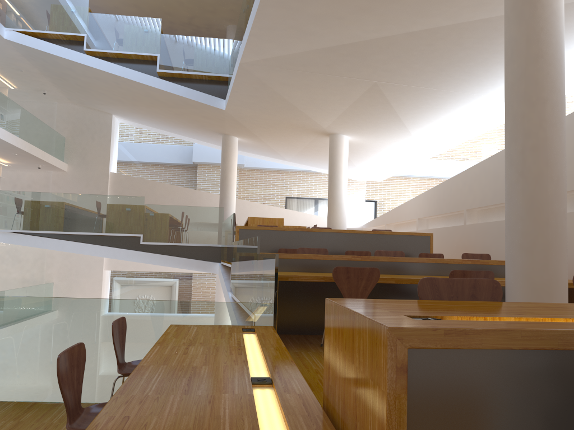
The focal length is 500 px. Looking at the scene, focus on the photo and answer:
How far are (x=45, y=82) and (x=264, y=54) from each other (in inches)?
325

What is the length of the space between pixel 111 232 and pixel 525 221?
26.9 feet

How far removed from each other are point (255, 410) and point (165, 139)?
45.8 feet

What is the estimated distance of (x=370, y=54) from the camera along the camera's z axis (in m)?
6.48

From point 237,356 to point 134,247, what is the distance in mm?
8168

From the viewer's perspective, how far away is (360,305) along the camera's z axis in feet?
5.38

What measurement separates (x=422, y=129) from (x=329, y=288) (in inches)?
224

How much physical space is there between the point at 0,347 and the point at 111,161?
11.5m

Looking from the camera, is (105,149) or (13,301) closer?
(13,301)

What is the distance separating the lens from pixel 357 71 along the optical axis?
23.3ft

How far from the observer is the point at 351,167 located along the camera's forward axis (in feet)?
46.7

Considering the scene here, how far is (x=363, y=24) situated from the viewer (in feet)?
18.4

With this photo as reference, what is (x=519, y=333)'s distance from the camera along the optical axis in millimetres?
1195

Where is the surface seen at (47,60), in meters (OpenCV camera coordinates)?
(-5.15, -3.32, 10.68)

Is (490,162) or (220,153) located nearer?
(490,162)

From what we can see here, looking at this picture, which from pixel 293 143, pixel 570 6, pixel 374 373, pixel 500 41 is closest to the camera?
pixel 374 373

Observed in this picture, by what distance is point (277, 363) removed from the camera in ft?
8.08

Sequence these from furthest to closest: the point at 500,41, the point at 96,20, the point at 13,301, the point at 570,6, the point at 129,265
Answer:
the point at 129,265, the point at 96,20, the point at 500,41, the point at 570,6, the point at 13,301

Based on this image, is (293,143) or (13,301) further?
(293,143)

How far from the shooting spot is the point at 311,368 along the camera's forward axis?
341cm

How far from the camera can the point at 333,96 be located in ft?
27.3

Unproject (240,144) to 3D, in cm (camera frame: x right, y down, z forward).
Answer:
(-131, -199, 1394)

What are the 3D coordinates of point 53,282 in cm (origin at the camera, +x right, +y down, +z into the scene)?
(-651, 188, 1386)
